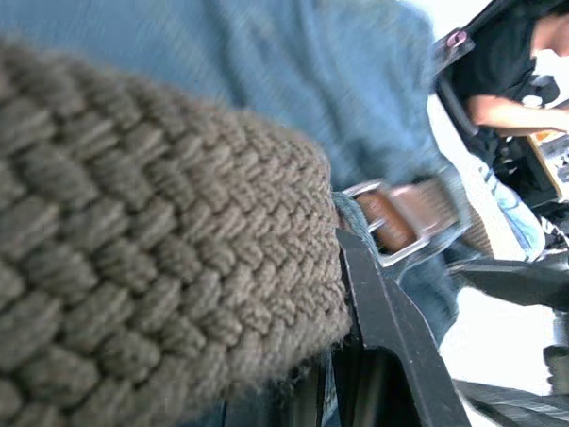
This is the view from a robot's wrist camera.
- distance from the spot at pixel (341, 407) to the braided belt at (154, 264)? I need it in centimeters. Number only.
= 4
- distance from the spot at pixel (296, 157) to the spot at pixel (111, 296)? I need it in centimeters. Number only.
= 4
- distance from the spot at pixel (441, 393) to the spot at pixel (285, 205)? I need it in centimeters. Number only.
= 4
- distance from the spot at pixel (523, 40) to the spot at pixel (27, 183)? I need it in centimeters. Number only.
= 139
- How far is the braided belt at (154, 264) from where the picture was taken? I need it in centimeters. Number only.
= 5
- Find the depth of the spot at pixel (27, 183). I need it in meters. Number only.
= 0.04
